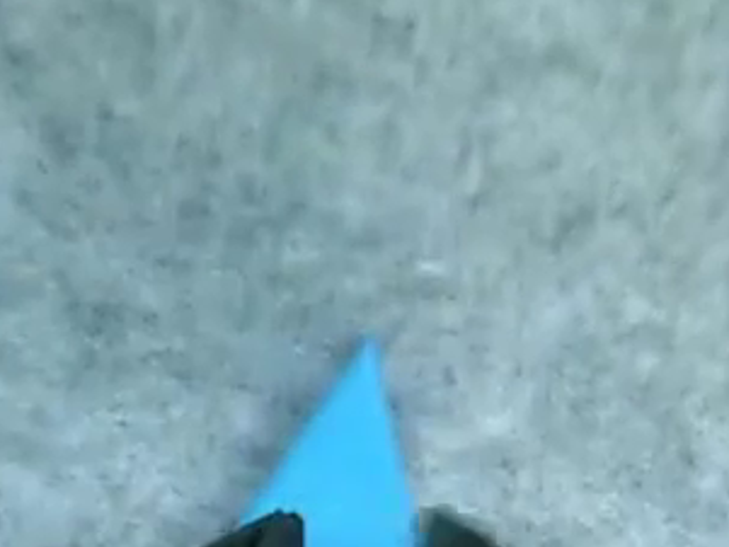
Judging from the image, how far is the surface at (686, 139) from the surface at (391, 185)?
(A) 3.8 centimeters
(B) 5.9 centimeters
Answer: A
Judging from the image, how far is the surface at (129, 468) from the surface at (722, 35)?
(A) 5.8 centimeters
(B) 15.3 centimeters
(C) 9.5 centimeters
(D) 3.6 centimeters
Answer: C
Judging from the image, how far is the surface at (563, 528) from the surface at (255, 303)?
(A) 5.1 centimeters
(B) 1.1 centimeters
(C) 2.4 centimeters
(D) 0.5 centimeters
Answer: A
